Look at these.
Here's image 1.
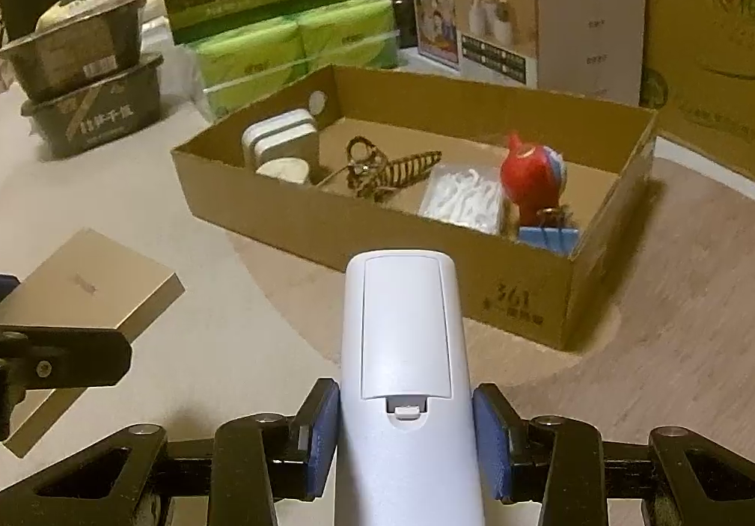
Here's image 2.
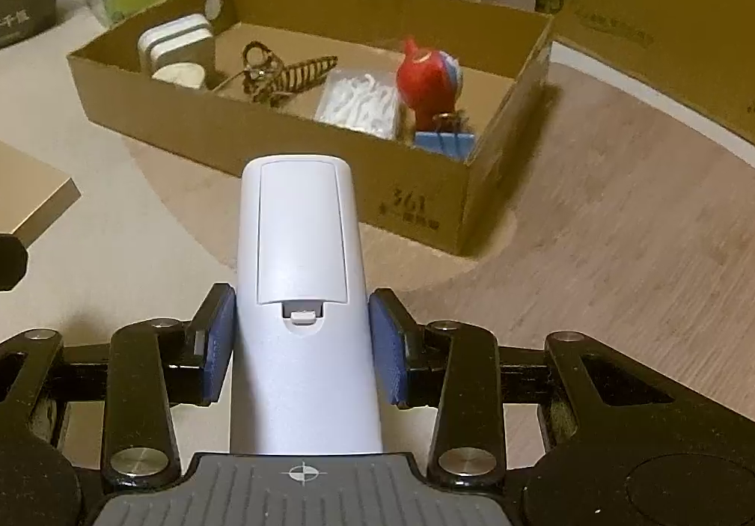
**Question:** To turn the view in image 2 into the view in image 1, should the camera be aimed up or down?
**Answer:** up

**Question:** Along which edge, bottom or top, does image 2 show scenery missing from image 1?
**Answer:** bottom

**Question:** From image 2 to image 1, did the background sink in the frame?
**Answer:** yes

